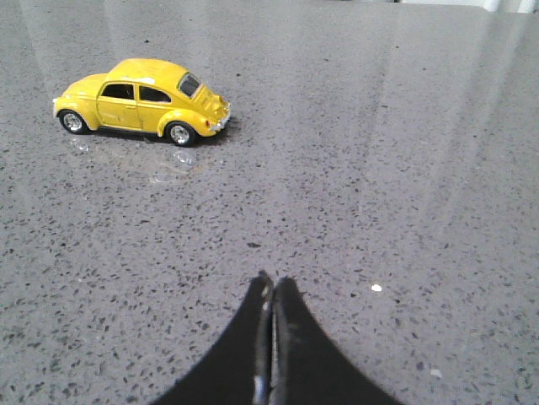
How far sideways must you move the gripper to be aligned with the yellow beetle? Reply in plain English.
The left-right offset of the yellow beetle with respect to the end effector is 69 mm left.
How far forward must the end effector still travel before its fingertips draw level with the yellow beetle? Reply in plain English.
Measured along the approach axis, the fingertips are short of the yellow beetle by 153 mm.
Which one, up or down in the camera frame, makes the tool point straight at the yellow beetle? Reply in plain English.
In the camera picture, the jaws need to travel toward the yellow beetle by going up.
